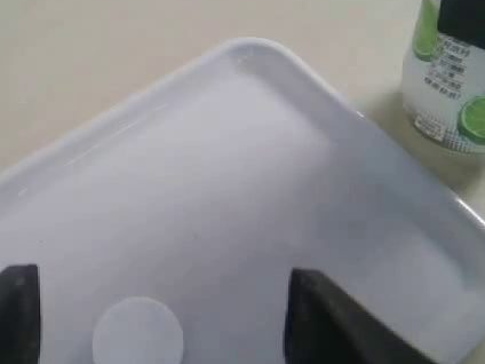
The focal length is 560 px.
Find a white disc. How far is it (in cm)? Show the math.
Pixel: (137, 333)
Edges: (93, 348), (183, 348)
Apparent size = 183 − 93 = 90 px
Physical size ≈ 3.8 cm
Depth = focal length × physical size / apparent size = 560 × 3.8 / 90 = 23.6 cm
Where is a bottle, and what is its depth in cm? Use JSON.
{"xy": [466, 84], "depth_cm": 24.7}
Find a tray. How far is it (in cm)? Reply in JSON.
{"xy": [237, 173], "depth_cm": 29.8}
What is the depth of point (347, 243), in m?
0.276
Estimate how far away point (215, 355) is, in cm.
25.0
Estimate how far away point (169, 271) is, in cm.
27.1
